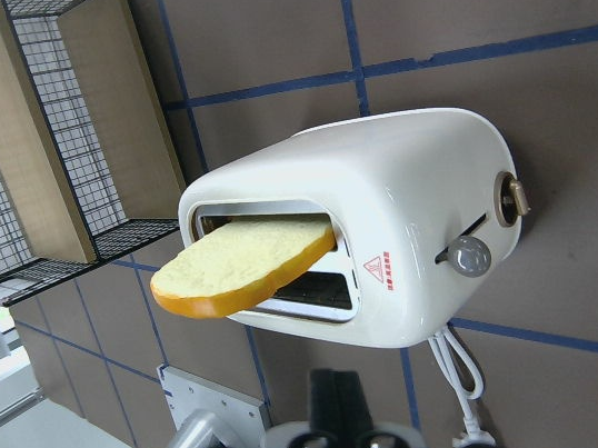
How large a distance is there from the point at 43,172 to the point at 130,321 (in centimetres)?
44.4

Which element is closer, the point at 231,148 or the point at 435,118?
the point at 435,118

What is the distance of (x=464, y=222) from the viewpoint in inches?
12.66

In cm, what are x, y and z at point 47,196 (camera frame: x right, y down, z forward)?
(-27.5, -3.0, 56.2)

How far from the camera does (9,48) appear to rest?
0.505 meters

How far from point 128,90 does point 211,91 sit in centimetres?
13.4

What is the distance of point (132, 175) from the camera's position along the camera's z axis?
705 millimetres

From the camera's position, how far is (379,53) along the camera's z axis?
1.419ft

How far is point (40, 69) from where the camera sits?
68.4 centimetres

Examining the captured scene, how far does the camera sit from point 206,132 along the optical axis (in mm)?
606

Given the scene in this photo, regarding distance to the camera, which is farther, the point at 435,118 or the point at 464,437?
the point at 464,437

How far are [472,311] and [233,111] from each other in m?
0.320

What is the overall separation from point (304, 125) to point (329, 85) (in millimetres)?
53

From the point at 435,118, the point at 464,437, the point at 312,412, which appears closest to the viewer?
the point at 312,412

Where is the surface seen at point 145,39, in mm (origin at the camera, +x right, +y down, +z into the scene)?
(-183, -219, 610)

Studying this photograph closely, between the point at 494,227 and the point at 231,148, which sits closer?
the point at 494,227

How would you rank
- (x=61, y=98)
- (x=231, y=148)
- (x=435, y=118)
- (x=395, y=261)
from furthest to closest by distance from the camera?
(x=61, y=98) → (x=231, y=148) → (x=435, y=118) → (x=395, y=261)

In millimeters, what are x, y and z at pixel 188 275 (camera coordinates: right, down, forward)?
(-70, 32, 326)

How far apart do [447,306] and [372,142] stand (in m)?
0.114

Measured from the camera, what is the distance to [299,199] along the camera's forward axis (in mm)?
327

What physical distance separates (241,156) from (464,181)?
31.1 centimetres

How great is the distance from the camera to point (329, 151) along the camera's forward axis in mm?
339

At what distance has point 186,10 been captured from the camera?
55.1 centimetres
